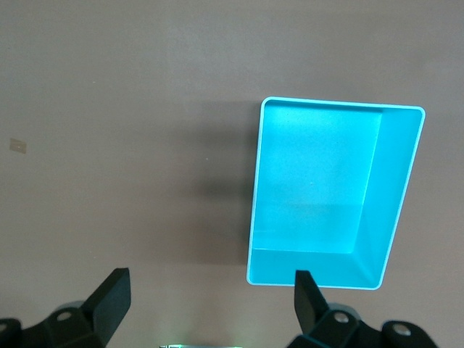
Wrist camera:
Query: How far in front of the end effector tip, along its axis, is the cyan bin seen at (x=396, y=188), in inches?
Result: 11.5 in
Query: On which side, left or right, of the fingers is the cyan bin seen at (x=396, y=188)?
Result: right
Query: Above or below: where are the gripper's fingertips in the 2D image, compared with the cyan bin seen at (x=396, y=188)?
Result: below
